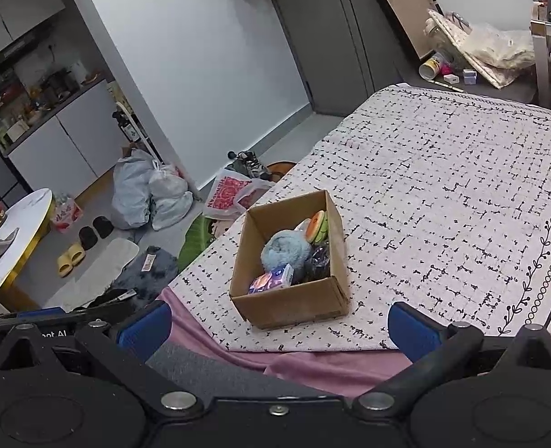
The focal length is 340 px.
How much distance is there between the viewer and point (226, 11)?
57.45 inches

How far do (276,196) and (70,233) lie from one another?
2008 mm

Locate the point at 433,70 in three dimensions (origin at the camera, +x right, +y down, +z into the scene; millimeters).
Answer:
(532, -516, 965)

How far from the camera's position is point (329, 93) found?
1865mm

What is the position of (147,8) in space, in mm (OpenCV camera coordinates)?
(-575, -963, 1208)

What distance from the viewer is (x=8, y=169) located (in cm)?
224.1

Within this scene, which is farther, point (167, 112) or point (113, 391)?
point (167, 112)

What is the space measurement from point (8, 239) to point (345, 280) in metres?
0.723

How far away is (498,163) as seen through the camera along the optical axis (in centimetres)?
56.5

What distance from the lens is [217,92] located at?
5.263 ft

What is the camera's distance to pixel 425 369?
66 millimetres

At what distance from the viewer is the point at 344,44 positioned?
152.7 cm

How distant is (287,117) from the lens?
1.956 m

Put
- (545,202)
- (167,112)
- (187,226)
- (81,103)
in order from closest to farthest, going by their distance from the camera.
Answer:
1. (545,202)
2. (167,112)
3. (187,226)
4. (81,103)

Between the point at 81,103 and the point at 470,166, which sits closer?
the point at 470,166

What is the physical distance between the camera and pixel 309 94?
1.990 m

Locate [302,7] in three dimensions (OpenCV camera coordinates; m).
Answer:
(0.142, -1.142, 1.520)

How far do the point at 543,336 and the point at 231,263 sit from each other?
2.016ft

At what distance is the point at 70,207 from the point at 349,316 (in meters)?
2.367

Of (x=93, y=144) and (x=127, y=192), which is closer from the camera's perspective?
(x=127, y=192)

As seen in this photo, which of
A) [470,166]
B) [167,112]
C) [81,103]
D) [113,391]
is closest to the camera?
[113,391]

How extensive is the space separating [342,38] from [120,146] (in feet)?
6.189

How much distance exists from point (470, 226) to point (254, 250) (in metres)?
0.374
